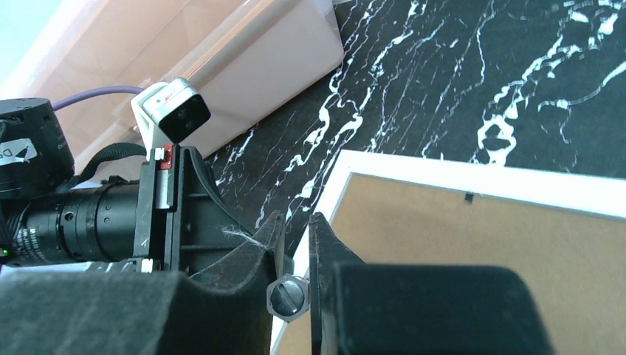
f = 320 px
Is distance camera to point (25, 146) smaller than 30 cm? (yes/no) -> Yes
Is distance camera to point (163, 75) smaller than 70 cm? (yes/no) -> Yes
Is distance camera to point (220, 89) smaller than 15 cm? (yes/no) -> No
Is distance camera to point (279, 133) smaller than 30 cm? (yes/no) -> No
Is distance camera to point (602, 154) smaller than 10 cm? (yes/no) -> No
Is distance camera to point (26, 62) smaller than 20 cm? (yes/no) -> No
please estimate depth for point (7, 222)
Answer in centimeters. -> Approximately 21.1 cm
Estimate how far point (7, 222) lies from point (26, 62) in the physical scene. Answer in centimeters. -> Approximately 21.1 cm
